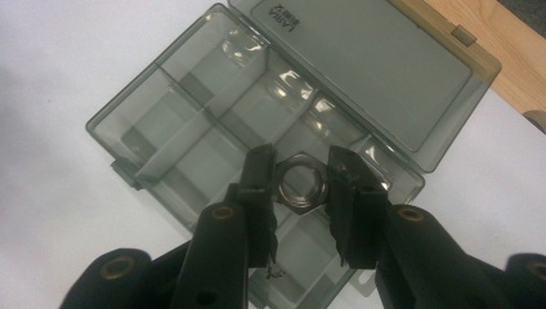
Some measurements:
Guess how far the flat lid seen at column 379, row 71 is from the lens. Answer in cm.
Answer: The flat lid seen at column 379, row 71 sits about 23.8 cm away.
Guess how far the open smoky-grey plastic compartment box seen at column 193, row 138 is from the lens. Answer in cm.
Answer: The open smoky-grey plastic compartment box seen at column 193, row 138 sits about 21.5 cm away.
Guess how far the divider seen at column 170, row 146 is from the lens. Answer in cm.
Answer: The divider seen at column 170, row 146 sits about 19.1 cm away.
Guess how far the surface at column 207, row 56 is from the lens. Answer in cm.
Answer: The surface at column 207, row 56 sits about 23.7 cm away.
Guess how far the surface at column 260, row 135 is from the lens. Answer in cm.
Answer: The surface at column 260, row 135 sits about 22.9 cm away.
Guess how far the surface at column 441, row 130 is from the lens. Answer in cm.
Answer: The surface at column 441, row 130 sits about 22.8 cm away.
